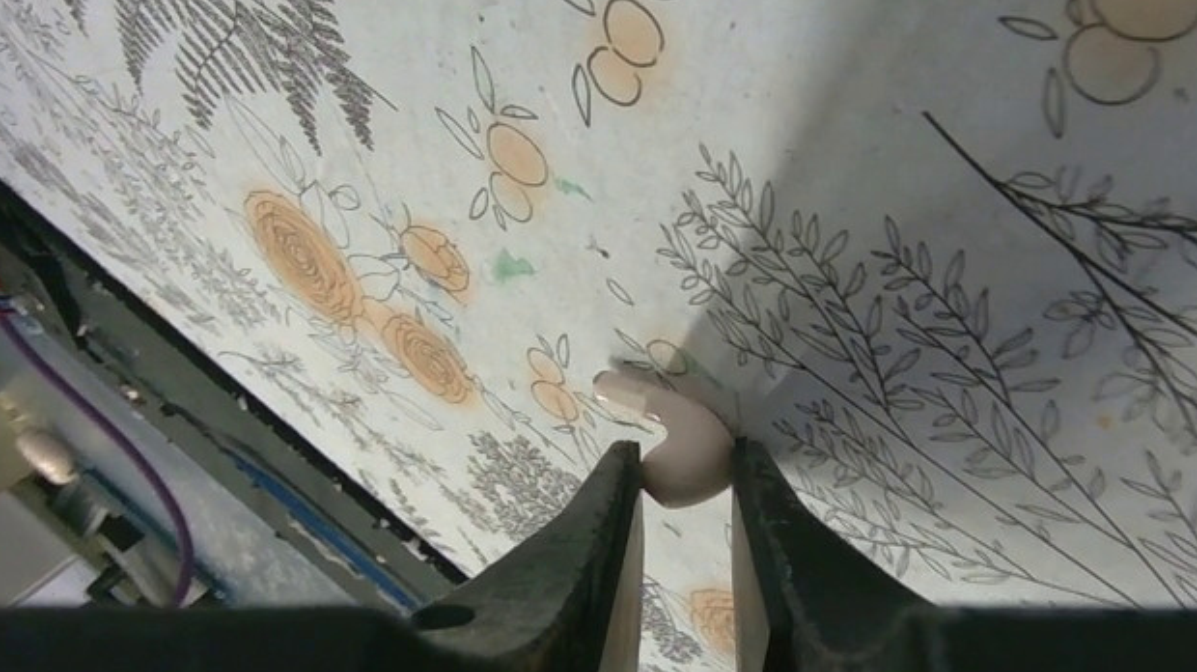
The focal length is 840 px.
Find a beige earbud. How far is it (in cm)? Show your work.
Pixel: (688, 462)
Edge pixels: (646, 381), (707, 500)
Size in pixels = √((707 − 646)² + (500 − 381)²) = 134 px
Actual size ≈ 2.4 cm
Depth = focal length × actual size ÷ size in pixels = 840 × 2.4 ÷ 134 = 15.0 cm
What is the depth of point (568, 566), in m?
0.088
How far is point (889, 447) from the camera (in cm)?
13.2
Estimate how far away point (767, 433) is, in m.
0.148
